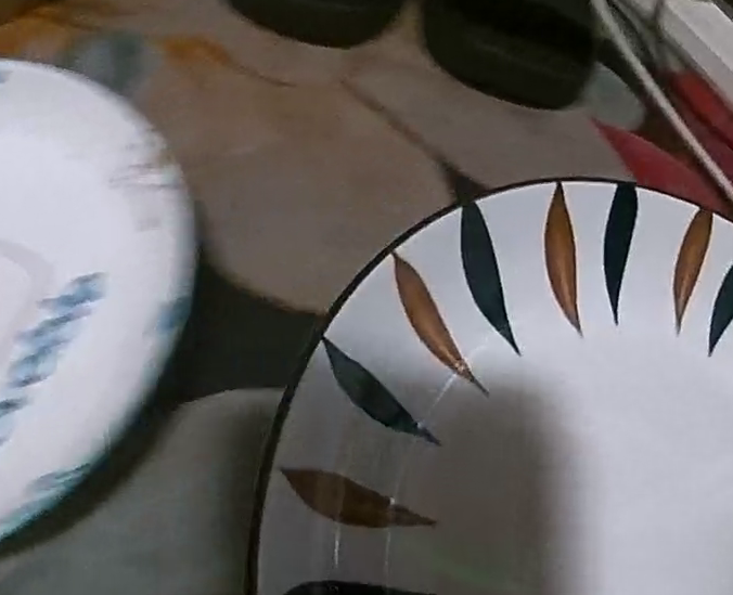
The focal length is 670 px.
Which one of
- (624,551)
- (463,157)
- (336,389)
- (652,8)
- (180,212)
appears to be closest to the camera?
(336,389)

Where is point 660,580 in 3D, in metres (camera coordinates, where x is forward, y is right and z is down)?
(0.143, 0.075, 0.066)

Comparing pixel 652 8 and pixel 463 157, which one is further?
pixel 652 8

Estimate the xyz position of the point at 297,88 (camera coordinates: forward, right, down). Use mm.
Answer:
(285, -29, -94)

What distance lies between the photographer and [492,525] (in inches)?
5.40

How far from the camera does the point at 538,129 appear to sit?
31.5 cm

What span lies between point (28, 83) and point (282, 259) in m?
0.11

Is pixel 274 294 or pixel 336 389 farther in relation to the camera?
pixel 274 294

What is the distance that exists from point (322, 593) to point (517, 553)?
0.165 feet

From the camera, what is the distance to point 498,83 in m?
0.31

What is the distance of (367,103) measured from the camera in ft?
0.95

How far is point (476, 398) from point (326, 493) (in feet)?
0.16

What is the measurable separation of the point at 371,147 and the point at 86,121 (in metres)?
0.12

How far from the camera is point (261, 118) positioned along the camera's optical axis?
26.9 centimetres

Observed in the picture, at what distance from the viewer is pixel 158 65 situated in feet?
0.90

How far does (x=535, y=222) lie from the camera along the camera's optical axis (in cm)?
15.8

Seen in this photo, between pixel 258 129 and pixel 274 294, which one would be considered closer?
pixel 274 294

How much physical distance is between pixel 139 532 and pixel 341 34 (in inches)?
9.36

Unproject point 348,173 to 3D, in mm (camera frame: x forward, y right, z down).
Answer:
(264, -7, -50)

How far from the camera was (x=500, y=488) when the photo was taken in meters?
0.14

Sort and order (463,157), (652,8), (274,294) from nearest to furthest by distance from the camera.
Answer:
1. (274,294)
2. (463,157)
3. (652,8)

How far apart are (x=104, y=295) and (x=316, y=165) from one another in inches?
4.03

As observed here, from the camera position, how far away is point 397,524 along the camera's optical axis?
5.01 inches
